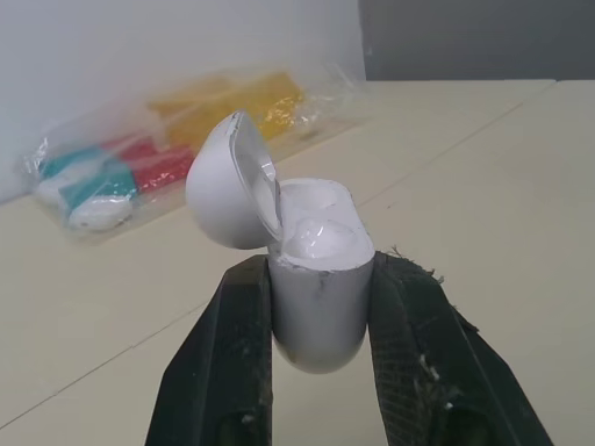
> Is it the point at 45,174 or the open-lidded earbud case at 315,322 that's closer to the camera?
the open-lidded earbud case at 315,322
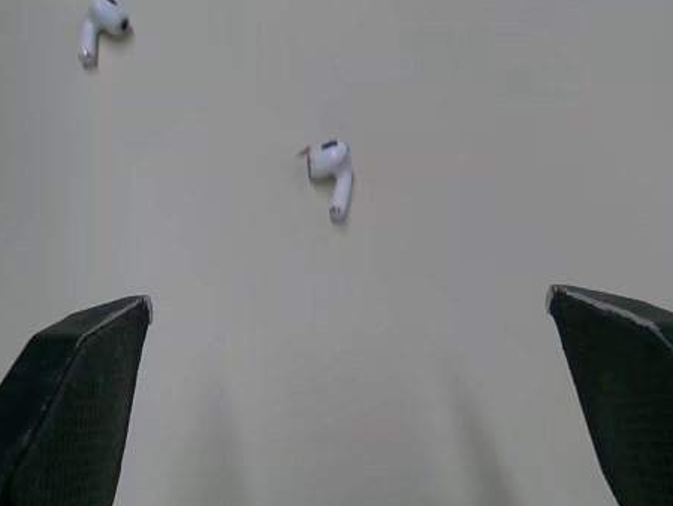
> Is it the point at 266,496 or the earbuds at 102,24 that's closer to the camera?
the point at 266,496
